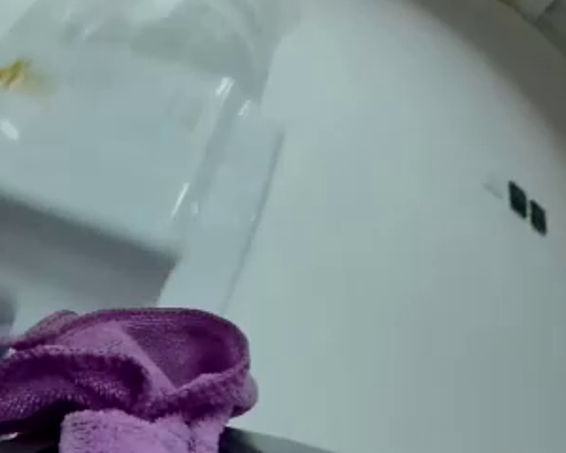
The actual distance between point [216, 206] and the dispenser at pixel [48, 153] is close to 8 cm.
The photo places the dispenser at pixel [48, 153] at a depth of 10 cm.
Relative to the camera, point [14, 165] sits at a depth of 9 cm.
